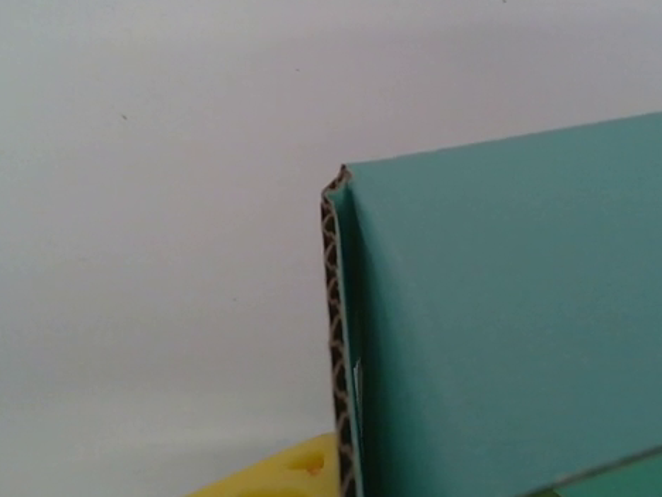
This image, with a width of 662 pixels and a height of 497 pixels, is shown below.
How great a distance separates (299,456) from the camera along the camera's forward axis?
0.269 feet

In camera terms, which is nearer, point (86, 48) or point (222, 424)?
point (222, 424)

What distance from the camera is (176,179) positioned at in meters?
0.233

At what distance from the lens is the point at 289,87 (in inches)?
10.01

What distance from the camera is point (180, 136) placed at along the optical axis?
241 millimetres

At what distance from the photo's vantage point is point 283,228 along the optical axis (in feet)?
0.748

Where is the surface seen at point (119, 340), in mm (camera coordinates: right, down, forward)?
(-77, 34, 208)

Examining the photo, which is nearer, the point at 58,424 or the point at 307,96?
the point at 58,424

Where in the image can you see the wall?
[584, 313]

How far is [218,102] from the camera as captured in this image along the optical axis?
0.249 metres

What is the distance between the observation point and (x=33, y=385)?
7.88 inches

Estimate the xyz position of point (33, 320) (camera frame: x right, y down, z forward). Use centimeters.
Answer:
(-10.9, 2.6, 20.9)

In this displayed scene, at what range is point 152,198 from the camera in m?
0.229

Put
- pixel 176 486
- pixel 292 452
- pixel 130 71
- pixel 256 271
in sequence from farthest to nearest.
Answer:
pixel 130 71 > pixel 256 271 > pixel 176 486 > pixel 292 452

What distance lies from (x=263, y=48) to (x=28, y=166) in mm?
113

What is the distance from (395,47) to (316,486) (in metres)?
0.235

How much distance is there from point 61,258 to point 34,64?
9.4cm

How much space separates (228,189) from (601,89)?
188 mm
